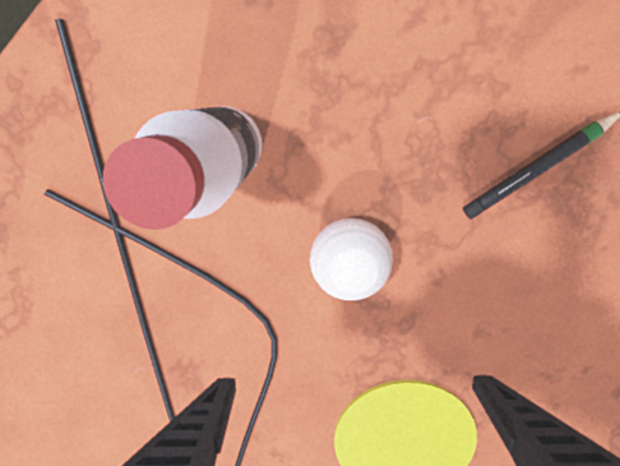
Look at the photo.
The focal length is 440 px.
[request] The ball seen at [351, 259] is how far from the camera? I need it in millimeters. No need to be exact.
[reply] 234
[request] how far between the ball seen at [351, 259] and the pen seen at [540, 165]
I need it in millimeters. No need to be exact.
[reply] 124
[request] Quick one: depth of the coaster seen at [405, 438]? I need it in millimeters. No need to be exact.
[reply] 320
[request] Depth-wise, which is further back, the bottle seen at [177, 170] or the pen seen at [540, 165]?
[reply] pen
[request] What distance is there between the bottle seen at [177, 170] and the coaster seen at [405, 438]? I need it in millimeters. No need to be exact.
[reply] 274
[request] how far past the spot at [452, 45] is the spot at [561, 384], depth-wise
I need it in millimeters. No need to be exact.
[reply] 64
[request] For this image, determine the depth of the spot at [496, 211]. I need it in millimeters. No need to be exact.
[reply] 273
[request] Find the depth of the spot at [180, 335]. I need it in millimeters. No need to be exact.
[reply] 301
